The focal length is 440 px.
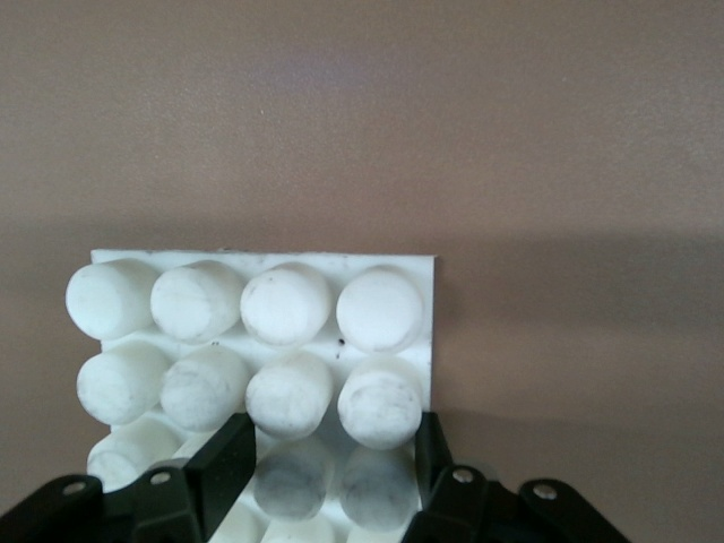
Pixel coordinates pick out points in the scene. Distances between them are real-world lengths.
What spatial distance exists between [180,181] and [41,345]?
0.311ft

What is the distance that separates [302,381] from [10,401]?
141 mm

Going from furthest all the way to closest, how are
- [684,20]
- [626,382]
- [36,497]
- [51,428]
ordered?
[51,428] > [626,382] > [684,20] > [36,497]

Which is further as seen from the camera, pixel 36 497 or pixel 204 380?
pixel 204 380

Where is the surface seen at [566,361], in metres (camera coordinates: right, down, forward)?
(0.069, 0.030, 0.149)

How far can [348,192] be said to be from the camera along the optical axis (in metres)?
0.150

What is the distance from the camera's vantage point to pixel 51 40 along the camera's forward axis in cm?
15.6

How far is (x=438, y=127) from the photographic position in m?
0.142

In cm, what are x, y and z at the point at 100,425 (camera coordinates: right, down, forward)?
(-11.1, 6.4, 18.3)

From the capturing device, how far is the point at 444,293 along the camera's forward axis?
151 millimetres

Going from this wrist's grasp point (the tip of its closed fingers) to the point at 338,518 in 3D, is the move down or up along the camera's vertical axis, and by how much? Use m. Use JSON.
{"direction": "down", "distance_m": 0.031}

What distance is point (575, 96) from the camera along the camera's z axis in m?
0.134

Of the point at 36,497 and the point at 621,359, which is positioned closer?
the point at 36,497

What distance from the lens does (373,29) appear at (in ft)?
0.458

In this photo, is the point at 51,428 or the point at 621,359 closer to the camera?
the point at 621,359

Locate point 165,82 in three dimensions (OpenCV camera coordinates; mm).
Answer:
(-70, -67, 153)

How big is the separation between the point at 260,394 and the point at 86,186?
10.4cm

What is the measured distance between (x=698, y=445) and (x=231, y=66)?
8.05 inches

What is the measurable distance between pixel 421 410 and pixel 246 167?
10.5 centimetres

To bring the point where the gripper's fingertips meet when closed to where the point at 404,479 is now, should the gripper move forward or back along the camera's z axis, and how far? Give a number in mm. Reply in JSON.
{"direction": "back", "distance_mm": 20}

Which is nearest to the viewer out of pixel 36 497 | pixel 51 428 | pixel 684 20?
pixel 36 497

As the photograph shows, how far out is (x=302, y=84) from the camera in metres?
0.146

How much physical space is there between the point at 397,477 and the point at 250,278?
3.30 inches

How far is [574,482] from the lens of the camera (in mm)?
156

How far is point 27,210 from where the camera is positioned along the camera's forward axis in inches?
6.70

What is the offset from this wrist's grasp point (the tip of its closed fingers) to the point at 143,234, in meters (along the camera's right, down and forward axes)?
(-0.073, -0.074, 0.001)

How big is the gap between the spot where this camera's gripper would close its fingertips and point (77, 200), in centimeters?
13.2
